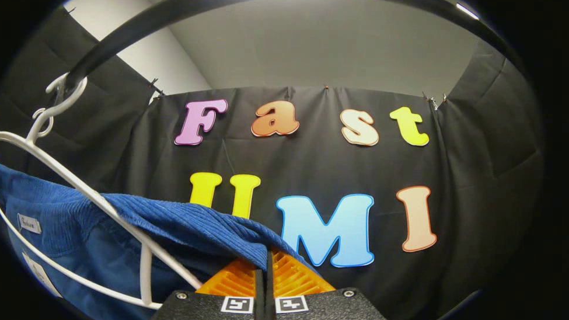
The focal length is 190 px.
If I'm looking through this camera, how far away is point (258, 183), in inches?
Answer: About 29.0 in.
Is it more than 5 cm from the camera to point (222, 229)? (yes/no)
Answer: Yes
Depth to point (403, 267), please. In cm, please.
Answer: I'd estimate 46.2 cm.
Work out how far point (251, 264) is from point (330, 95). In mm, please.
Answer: 1002 mm or so.
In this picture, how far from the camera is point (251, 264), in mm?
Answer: It's roughly 105 mm from the lens.
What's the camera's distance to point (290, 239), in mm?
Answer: It's 593 mm away.
